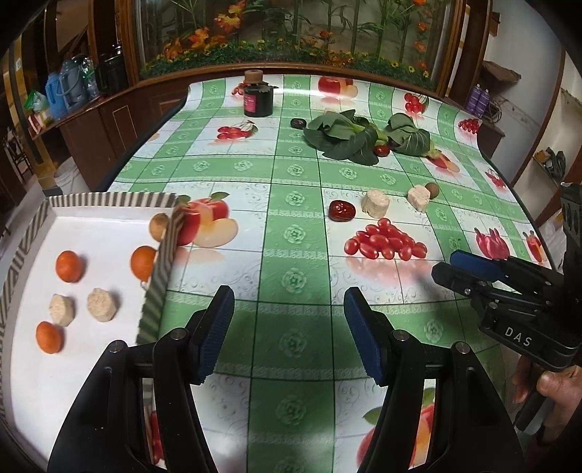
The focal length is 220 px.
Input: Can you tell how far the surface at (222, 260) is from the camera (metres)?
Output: 0.192 metres
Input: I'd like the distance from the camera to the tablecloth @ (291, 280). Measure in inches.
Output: 7.3 inches
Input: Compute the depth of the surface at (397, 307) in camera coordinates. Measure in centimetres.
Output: 17.1 centimetres
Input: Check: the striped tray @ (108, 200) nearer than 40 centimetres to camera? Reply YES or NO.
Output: YES
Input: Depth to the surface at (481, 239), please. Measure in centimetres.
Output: 22.7 centimetres
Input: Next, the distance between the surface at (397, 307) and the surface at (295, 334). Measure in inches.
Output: 3.6 inches
